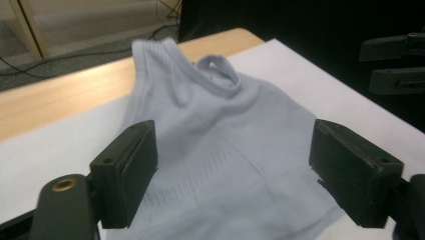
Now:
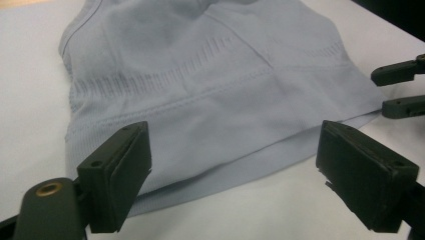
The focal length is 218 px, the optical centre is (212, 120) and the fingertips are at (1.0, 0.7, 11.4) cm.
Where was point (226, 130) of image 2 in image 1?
[228, 233]
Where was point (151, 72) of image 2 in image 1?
[170, 186]
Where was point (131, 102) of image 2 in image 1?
[155, 216]
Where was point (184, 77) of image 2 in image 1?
[195, 189]
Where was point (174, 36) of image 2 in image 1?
[187, 152]
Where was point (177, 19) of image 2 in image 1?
[190, 137]
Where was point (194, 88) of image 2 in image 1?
[203, 199]
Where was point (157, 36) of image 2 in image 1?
[174, 153]
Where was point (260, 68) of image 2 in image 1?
[254, 178]
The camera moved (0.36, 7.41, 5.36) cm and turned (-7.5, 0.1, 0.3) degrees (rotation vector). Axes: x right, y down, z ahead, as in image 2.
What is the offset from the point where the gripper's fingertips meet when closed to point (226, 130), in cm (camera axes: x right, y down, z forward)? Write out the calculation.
Same point in image 1: (228, 233)
Lens distortion: small
Without the rotation = (228, 233) rotated by (7.5, -0.1, -0.3) degrees = (227, 199)
Parallax in y = 199 - 130 = 69 px
Pixels from centre = 199 - 120 = 79 px
Depth = (focal length * move down - pixels from centre * move ahead) / parallax = (218 * 7.41 - 79 * 5.36) / 69 = (1615.38 - 423.44) / 69 = 1191.94 / 69 = 17.3 cm
Right of the camera = (x - centre x) * depth / focal length = (226 - 212) * 17.3 / 218 = 1.1 cm
Down from the camera = (y - centre y) * depth / focal length = (130 - 120) * 17.3 / 218 = 0.8 cm
Offset = (right, down, depth) - fingertips = (1.1, 0.8, 17.3) - (1.0, 0.7, 11.4) = (0.1, 0.1, 5.9) cm
Would closing now pinch that exact spot? no
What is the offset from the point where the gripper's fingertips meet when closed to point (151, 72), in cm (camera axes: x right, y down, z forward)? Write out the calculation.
Same point in image 1: (170, 186)
Lens distortion: small
Without the rotation = (170, 186) rotated by (7.5, -0.1, -0.3) degrees = (171, 156)
Parallax in y = 156 - 72 = 84 px
Pixels from centre = 156 - 120 = 36 px
Depth = (focal length * move down - pixels from centre * move ahead) / parallax = (218 * 7.41 - 36 * 5.36) / 84 = (1615.38 - 192.96) / 84 = 1422.42 / 84 = 16.9 cm
Right of the camera = (x - centre x) * depth / focal length = (151 - 212) * 16.9 / 218 = -4.7 cm
Down from the camera = (y - centre y) * depth / focal length = (72 - 120) * 16.9 / 218 = -3.7 cm
Offset = (right, down, depth) - fingertips = (-4.7, -3.7, 16.9) - (1.0, 0.7, 11.4) = (-5.7, -4.4, 5.5) cm
Would closing now pinch that exact spot? no
